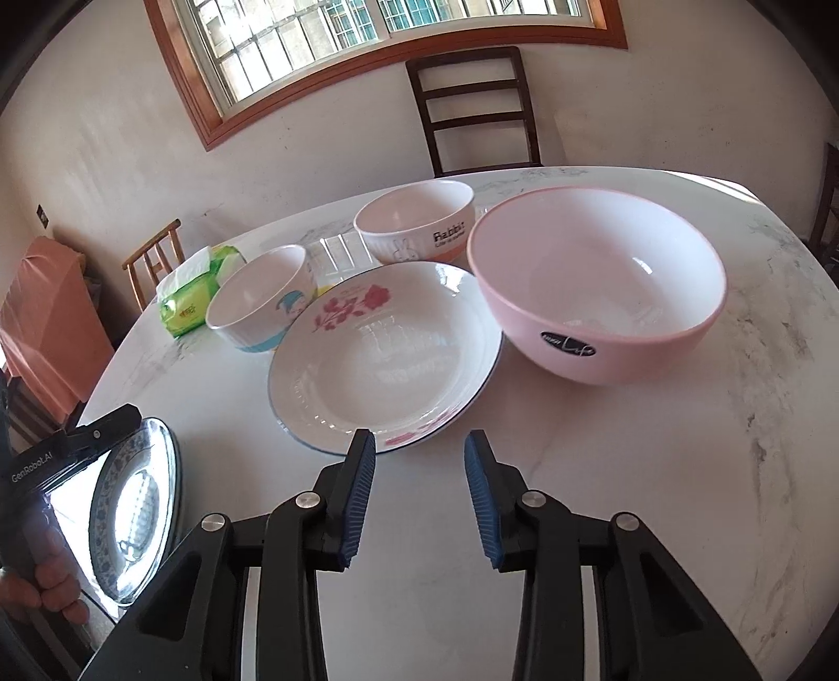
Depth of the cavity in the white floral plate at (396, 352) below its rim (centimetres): 2.9
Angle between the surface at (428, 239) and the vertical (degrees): 2
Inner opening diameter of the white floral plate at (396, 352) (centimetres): 15.9
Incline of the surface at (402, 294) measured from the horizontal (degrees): 44
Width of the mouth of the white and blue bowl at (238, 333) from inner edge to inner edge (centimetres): 10.7
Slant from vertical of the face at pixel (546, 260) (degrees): 53
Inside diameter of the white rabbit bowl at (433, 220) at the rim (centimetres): 10.8
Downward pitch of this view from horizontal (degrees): 45
